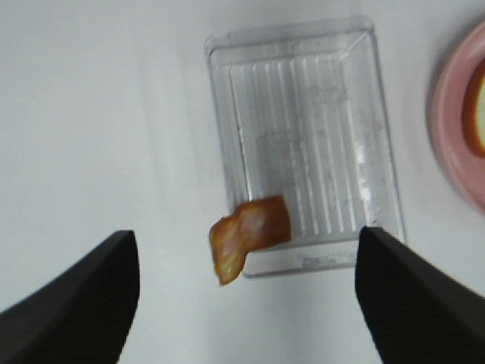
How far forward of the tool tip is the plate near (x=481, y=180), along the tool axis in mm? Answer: 221 mm.
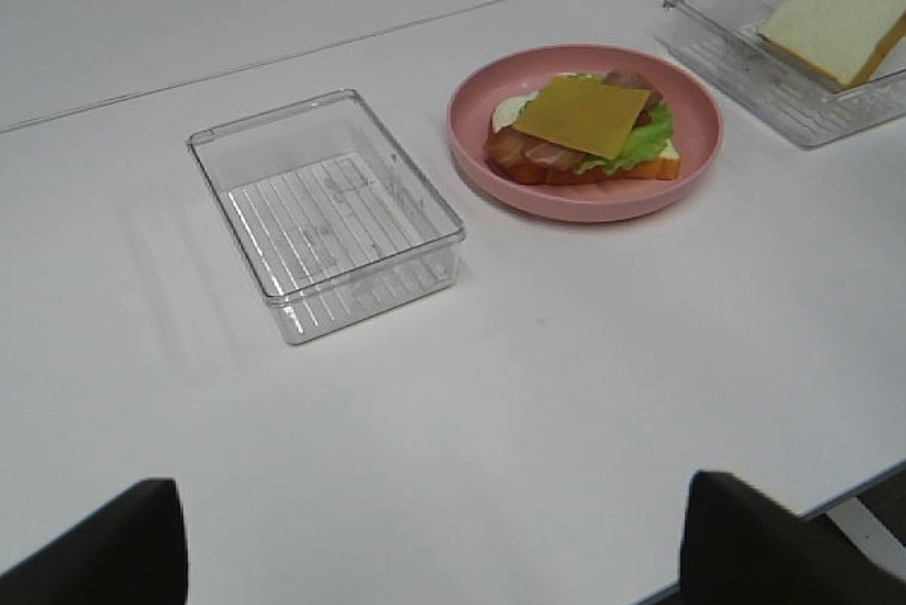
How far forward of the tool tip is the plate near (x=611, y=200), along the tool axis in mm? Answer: 412 mm.
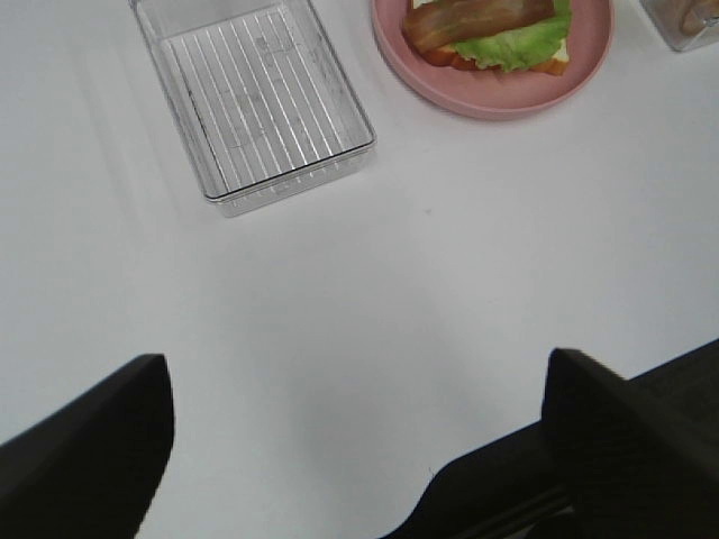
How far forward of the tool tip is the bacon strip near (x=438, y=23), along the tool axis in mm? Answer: 394 mm.
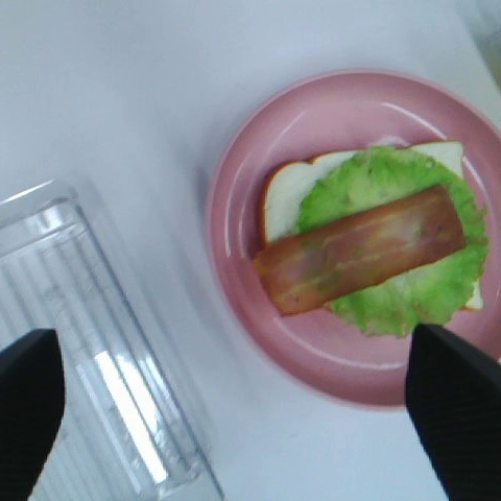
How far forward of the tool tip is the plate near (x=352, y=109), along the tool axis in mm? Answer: 241 mm.
